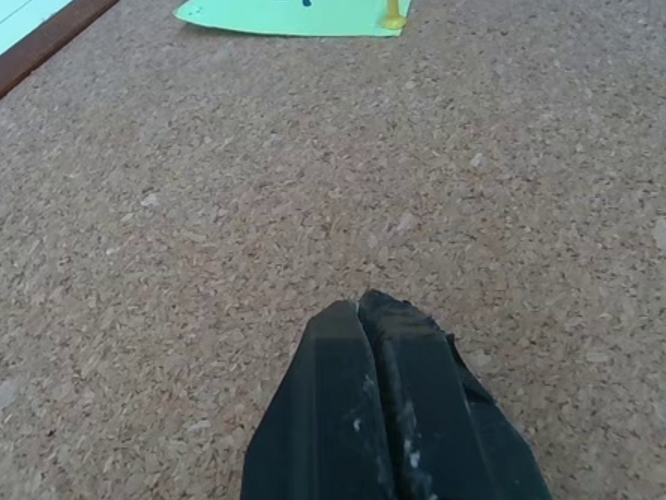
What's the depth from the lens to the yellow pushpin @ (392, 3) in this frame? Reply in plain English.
The depth is 19.2 cm.

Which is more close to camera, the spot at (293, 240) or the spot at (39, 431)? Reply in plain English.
the spot at (39, 431)

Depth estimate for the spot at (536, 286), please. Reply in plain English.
It's about 11.0 cm away.

